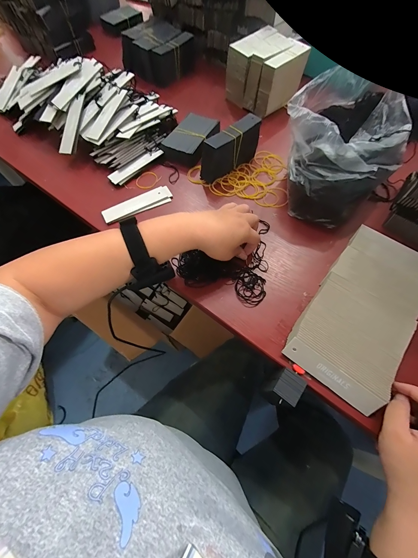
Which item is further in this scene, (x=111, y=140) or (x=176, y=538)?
(x=111, y=140)

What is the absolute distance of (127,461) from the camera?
19.5 centimetres

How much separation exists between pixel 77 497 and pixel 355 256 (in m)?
0.428

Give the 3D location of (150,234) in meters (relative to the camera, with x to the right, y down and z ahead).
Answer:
(-0.072, -0.055, 0.297)

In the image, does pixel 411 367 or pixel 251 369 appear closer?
pixel 411 367

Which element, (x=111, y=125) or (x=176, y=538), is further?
(x=111, y=125)

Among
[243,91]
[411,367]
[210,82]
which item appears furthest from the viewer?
[210,82]

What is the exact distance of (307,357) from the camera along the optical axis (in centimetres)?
31.8

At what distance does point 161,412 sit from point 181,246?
0.352 metres

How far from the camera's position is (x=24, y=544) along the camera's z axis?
13.4cm

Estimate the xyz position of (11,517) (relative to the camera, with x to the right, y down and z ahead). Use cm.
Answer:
(-11.4, 13.8, 13.8)

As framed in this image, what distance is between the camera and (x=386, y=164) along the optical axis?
15.03 inches

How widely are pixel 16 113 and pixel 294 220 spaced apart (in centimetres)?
68.2

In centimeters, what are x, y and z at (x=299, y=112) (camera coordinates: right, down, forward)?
(13.5, -24.8, 35.7)

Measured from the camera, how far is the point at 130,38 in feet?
2.044

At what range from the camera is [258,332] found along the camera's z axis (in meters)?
0.356

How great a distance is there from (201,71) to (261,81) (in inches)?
10.98

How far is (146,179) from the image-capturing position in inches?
19.59

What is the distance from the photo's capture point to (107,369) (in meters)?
0.980

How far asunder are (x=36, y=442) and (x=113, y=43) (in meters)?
1.147

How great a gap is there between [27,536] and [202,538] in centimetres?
11.8

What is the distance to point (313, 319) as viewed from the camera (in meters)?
0.326

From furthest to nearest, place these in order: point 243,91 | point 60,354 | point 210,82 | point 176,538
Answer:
1. point 60,354
2. point 210,82
3. point 243,91
4. point 176,538
